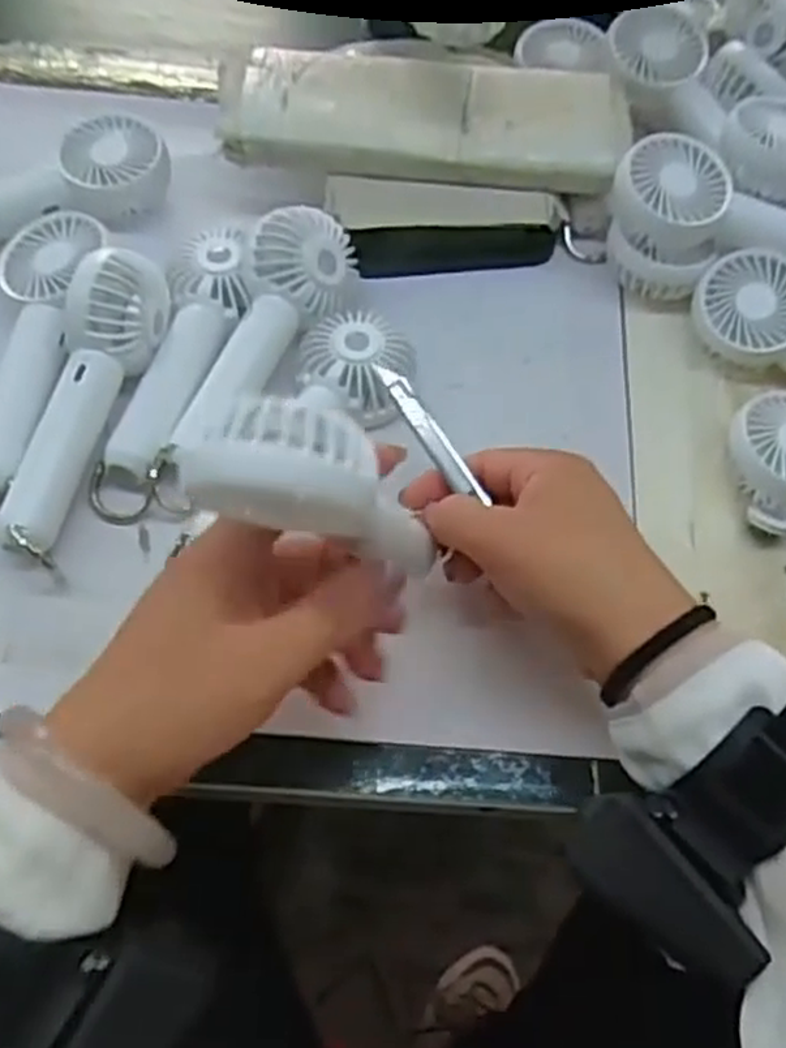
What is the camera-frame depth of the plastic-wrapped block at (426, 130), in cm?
50.0
